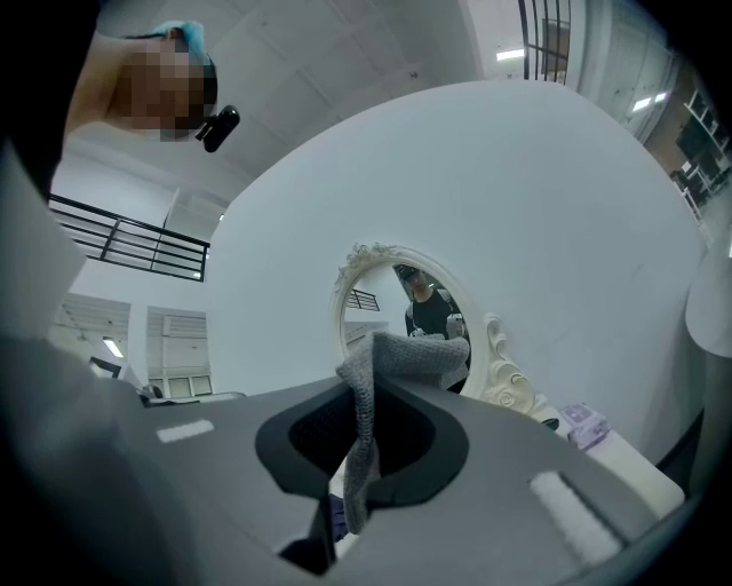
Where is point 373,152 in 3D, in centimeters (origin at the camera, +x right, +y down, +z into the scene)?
(2.0, -73.6, 78.3)

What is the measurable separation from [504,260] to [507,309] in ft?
0.483

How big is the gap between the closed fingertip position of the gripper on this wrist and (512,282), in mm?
532

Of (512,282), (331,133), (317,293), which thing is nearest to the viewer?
(512,282)

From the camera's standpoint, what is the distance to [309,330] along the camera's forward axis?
0.781 m

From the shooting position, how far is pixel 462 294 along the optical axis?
469mm

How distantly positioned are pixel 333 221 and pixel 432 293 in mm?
586

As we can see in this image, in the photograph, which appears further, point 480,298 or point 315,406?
point 480,298

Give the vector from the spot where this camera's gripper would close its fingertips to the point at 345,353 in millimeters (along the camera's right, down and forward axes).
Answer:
(-89, 201, 572)

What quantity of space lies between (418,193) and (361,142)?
60.3 centimetres

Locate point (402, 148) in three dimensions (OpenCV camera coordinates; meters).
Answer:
(0.159, -0.699, 0.703)

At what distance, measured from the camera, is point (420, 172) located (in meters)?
0.632

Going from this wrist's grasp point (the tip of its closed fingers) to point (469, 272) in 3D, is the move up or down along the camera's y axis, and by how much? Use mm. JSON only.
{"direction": "up", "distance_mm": 107}

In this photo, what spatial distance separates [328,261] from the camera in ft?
2.557

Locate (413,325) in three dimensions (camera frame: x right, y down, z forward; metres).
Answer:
(0.149, 0.119, 0.573)

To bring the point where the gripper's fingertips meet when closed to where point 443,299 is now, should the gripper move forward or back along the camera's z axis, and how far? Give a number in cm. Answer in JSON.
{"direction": "forward", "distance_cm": 41.5}

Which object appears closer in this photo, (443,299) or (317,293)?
(443,299)

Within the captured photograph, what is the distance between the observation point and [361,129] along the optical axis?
0.885 metres

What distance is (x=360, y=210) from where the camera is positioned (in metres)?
0.740

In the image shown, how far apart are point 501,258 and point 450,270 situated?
0.542ft

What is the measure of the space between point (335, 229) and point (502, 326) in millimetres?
767

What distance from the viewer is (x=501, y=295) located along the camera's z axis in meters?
0.431

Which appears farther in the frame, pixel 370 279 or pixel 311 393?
pixel 370 279

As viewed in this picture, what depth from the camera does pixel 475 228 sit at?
0.497 meters

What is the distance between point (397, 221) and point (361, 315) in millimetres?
395

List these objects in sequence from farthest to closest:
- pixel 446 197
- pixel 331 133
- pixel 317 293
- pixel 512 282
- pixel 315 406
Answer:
pixel 331 133 > pixel 317 293 > pixel 446 197 > pixel 512 282 > pixel 315 406

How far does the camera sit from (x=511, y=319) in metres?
0.407
